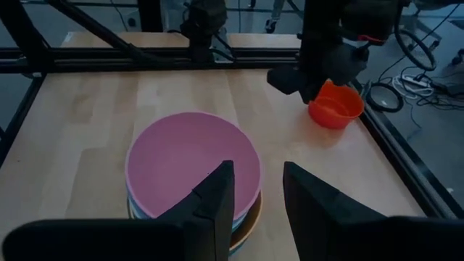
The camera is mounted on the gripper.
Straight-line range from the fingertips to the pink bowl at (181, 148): 22cm.
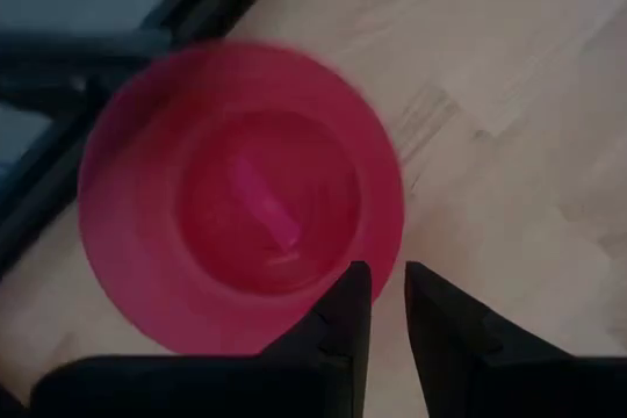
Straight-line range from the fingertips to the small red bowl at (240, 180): 10cm.
